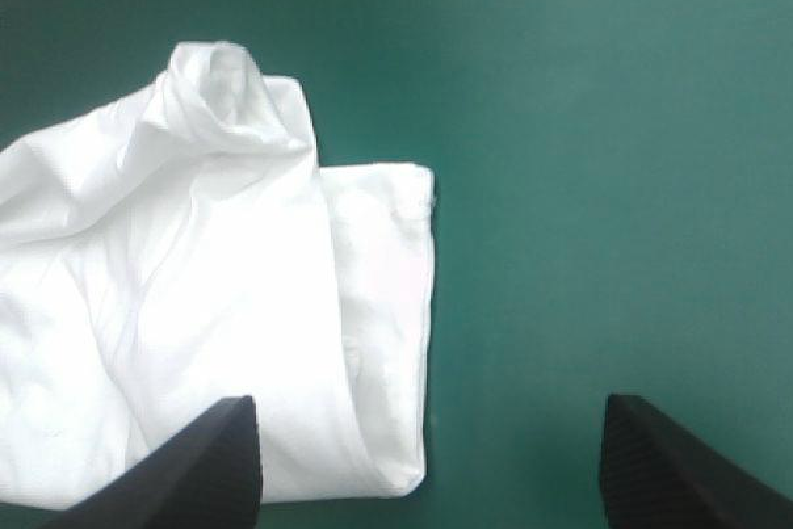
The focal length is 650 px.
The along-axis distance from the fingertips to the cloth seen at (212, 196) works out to 203 mm.
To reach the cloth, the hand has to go left.
